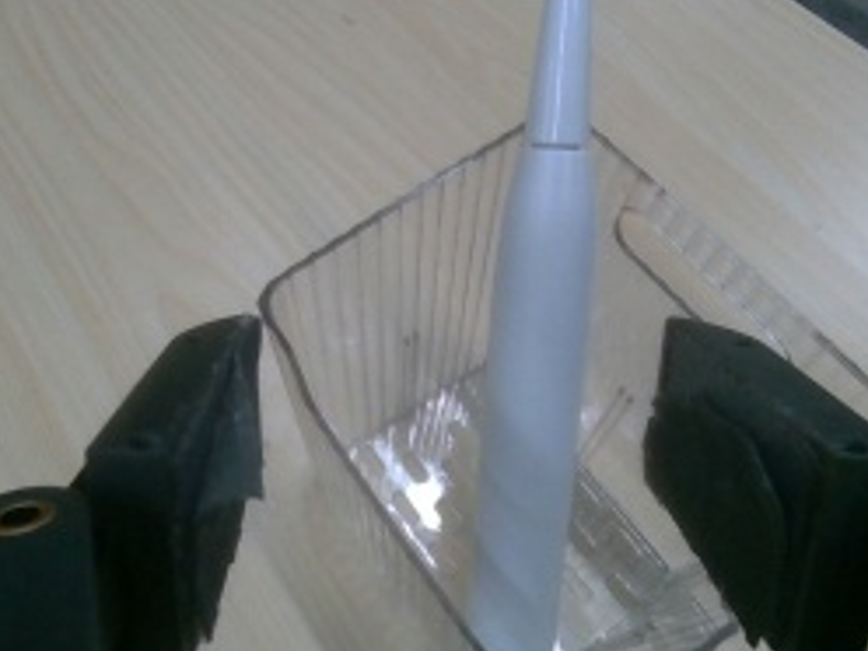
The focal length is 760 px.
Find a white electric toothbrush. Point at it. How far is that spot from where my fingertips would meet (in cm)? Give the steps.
Where the fingertips would meet: pixel (447, 362), depth ≈ 11.2 cm
White electric toothbrush: pixel (540, 372), depth ≈ 16.9 cm
Ahead = object depth - fingertip depth = 16.9 - 11.2 = 5.7 cm
Right of the fingertips ≈ 2.5 cm
Down from the fingertips ≈ 0.6 cm
Total distance = sqrt(ahead^2 + right^2 + down^2) = sqrt(5.7^2 + 2.5^2 + 0.6^2) = 6.3 cm
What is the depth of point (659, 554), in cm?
24.6
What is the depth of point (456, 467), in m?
0.260
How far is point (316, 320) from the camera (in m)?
0.187
